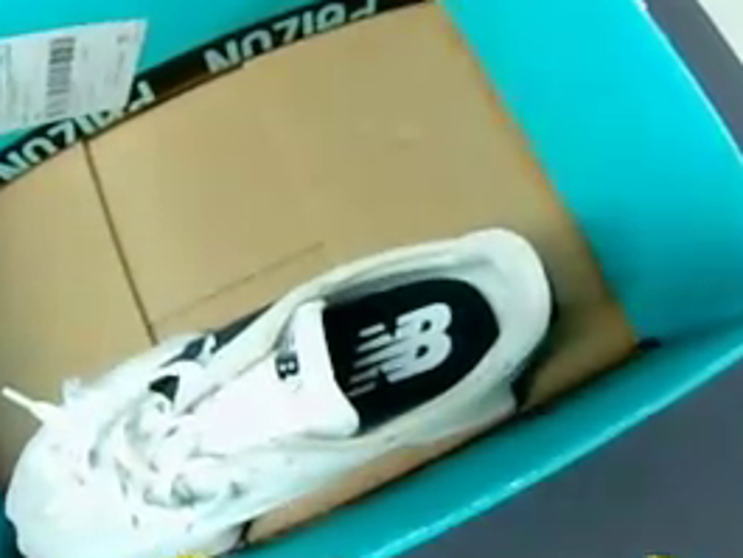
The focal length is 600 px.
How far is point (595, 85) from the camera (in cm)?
25.8
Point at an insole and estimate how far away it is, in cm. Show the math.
Location: (407, 343)
Edges: (387, 290), (439, 393)
Span in the image = √((439 - 387)² + (393 - 290)²) = 115 px
Actual span ≈ 5.3 cm
Distance = focal length × actual span / span in the image = 600 × 5.3 / 115 = 27.7 cm
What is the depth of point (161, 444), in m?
0.226
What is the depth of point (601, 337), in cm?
33.6
